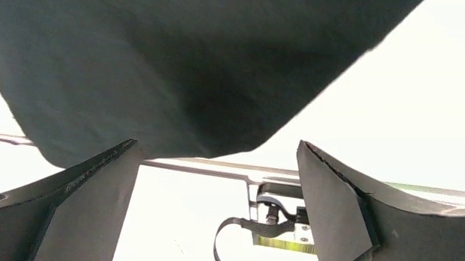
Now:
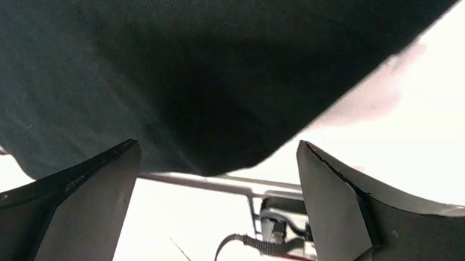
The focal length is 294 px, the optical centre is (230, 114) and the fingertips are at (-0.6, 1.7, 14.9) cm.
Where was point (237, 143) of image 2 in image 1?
[239, 130]
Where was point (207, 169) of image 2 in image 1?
[214, 150]
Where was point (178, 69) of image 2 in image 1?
[194, 63]
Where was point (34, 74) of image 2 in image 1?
[70, 66]
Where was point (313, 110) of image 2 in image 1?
[304, 99]
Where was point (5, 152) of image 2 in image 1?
[22, 141]
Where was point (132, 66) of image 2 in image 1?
[158, 59]
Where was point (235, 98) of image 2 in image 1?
[240, 88]
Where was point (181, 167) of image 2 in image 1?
[190, 150]
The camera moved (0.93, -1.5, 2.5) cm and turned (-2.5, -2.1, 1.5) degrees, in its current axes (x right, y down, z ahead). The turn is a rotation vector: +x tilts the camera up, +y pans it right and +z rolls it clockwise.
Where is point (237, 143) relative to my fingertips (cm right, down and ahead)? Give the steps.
In image 1: (239, 130)
Lens distortion: small
With the camera's turn undone = (239, 130) rotated by (2.5, 2.1, -1.5) degrees = (250, 117)
Shift in y = 117 - 143 = -26 px
Pixels from centre = 117 - 114 = 3 px
Depth = (focal length · move down - pixels from centre · move ahead) / shift = (294 · (-1.5) - 3 · 2.5) / (-26) = (-441 - 7.5) / (-26) = -448.5 / (-26) = 17.2 cm
Right of the camera = (x - centre x) · depth / focal length = (237 - 230) · 17.2 / 294 = 0.4 cm
Down from the camera = (y - centre y) · depth / focal length = (143 - 114) · 17.2 / 294 = 1.7 cm
From the fingertips = (right, down, depth) - fingertips = (0.4, 1.7, 17.2) - (-0.6, 1.7, 14.9) = (1.0, 0.0, 2.3) cm
Between the fingers? maybe
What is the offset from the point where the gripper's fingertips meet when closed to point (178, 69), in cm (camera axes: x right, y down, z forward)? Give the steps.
In image 1: (194, 63)
Lens distortion: small
With the camera's turn undone = (194, 63) rotated by (2.5, 2.1, -1.5) degrees = (203, 51)
Shift in x = 203 - 178 = 25 px
Pixels from centre = 203 - 230 = -27 px
Depth = (focal length · move right - pixels from centre · move ahead) / shift = (294 · 0.93 - (-27) · 2.5) / 25 = (273.42 - (-67.5)) / 25 = 340.92 / 25 = 13.6 cm
Right of the camera = (x - centre x) · depth / focal length = (178 - 230) · 13.6 / 294 = -2.4 cm
Down from the camera = (y - centre y) · depth / focal length = (69 - 114) · 13.6 / 294 = -2.1 cm
From the fingertips = (right, down, depth) - fingertips = (-2.4, -2.1, 13.6) - (-0.6, 1.7, 14.9) = (-1.8, -3.8, -1.3) cm
Between the fingers? no
